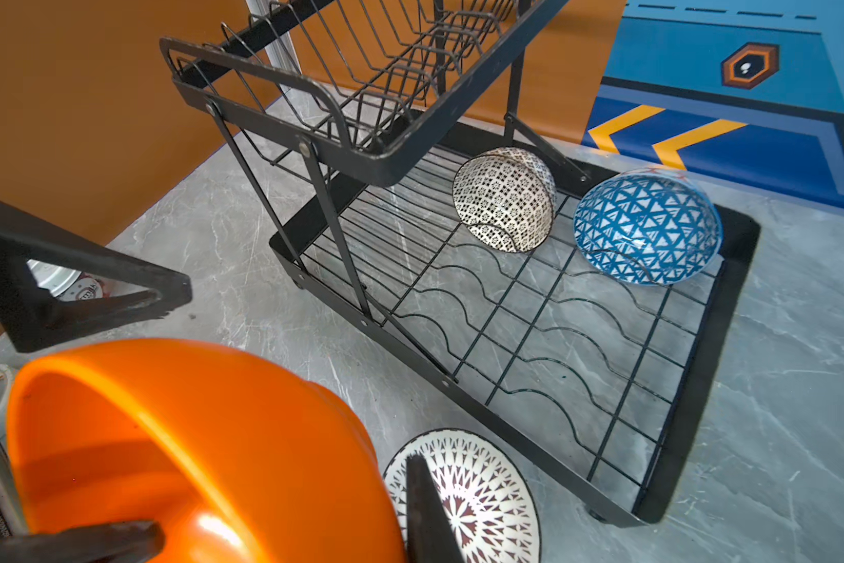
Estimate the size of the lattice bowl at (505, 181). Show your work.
Real size ≈ 11.5 cm
Opposite edges: (503, 147), (503, 251)
Size in the image = 251 - 147 = 104 px
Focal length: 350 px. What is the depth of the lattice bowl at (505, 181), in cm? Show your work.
Depth = focal length * real size / size in the image = 350 * 11.5 / 104 = 38.7 cm
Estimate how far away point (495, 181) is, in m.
0.382
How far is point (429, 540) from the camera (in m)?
0.065
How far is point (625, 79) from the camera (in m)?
0.440
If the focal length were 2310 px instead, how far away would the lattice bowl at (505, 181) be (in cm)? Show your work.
Depth = focal length * real size / size in the image = 2310 * 11.5 / 104 = 255.4 cm
